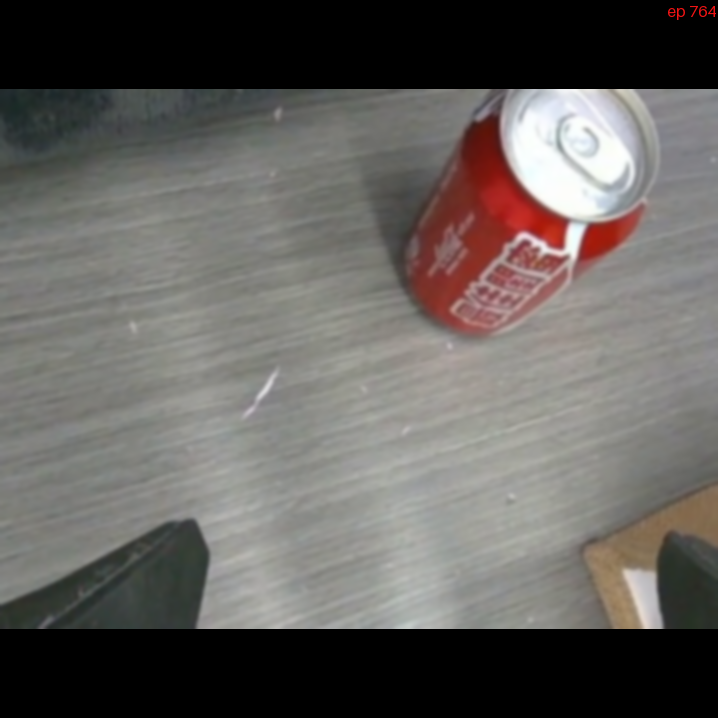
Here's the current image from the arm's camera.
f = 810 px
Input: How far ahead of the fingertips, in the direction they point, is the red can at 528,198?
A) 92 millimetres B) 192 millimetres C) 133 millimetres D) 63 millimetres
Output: C
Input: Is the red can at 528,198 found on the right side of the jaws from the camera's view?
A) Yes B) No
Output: A
